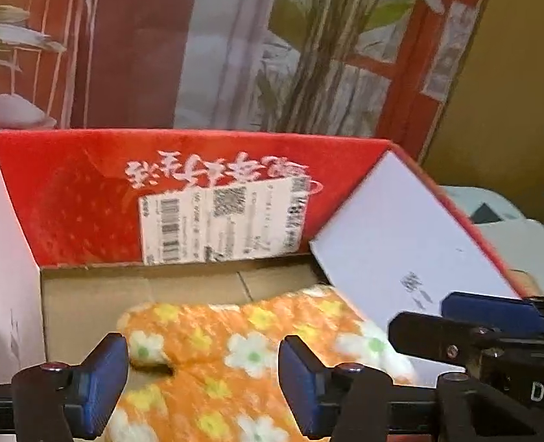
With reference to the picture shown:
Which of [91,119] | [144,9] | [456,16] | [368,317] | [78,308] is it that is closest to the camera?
[78,308]

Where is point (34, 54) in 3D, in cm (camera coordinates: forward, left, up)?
(47.4, 26.1, 19.0)

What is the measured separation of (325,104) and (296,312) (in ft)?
1.197

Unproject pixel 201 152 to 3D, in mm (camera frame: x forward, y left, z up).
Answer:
(322, 47, 46)

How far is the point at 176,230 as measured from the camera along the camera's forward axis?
1.159ft

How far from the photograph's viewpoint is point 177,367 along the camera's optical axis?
291 mm

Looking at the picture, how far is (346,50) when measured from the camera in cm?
59.4

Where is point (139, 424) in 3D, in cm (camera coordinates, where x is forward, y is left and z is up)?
(25.0, 7.2, -11.5)

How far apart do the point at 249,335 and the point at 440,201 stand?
0.548 feet

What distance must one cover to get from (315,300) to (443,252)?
101 mm

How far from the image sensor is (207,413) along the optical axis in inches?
10.51

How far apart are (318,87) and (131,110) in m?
0.241

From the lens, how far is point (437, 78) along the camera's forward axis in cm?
66.1

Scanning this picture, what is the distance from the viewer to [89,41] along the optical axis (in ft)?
1.605

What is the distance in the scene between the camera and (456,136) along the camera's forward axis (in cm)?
71.9

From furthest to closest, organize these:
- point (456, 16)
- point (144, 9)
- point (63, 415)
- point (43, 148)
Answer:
point (456, 16), point (144, 9), point (43, 148), point (63, 415)

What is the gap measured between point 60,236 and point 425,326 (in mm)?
248

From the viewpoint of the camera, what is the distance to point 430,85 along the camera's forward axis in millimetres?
664

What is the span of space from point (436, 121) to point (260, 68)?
29.9cm

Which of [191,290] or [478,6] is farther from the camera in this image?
[478,6]

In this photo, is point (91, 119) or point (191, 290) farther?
point (91, 119)

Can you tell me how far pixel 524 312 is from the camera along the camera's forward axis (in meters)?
0.208
